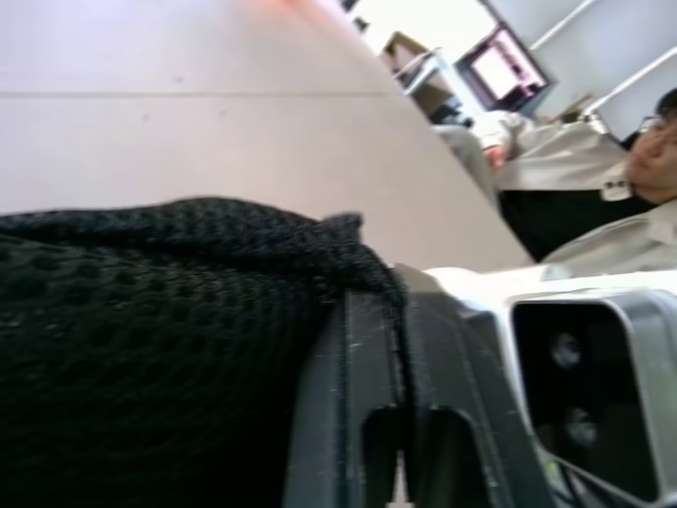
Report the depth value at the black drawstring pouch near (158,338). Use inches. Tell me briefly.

The depth is 2.5 inches.

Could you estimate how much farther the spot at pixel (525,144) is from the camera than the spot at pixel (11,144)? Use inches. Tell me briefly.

The spot at pixel (525,144) sits 36.0 inches further back.

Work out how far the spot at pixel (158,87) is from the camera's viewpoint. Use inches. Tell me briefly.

It's roughly 10.3 inches from the lens.

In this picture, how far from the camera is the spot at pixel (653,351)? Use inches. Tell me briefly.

The camera is 3.1 inches from the spot at pixel (653,351).

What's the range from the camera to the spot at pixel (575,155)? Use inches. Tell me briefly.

Around 40.3 inches.

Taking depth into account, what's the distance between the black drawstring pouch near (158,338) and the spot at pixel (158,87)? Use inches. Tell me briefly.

My estimate is 9.7 inches.

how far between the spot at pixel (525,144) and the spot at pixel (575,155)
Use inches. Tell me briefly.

My estimate is 5.0 inches.

